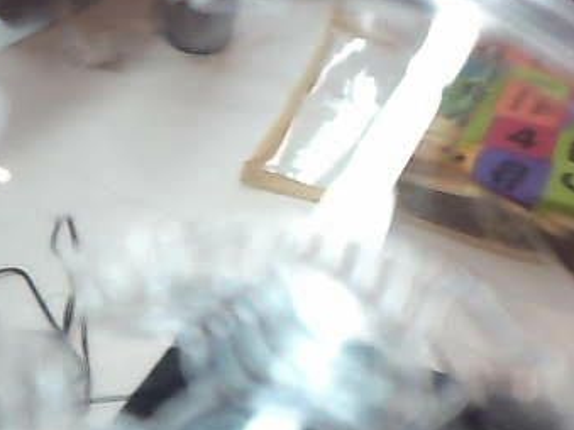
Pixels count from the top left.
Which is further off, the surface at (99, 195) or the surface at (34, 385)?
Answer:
the surface at (99, 195)
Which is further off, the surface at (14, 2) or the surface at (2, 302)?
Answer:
the surface at (14, 2)
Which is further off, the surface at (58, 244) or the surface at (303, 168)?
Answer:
the surface at (303, 168)
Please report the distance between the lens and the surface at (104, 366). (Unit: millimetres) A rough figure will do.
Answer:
about 458 mm
